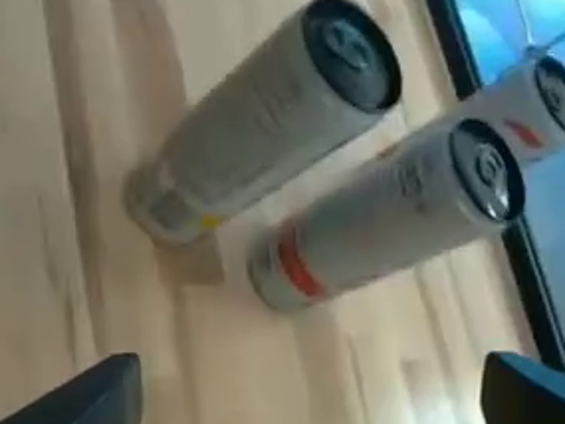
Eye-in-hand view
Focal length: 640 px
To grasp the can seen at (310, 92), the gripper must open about 5.3 cm.
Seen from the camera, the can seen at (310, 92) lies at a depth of 25.1 cm.
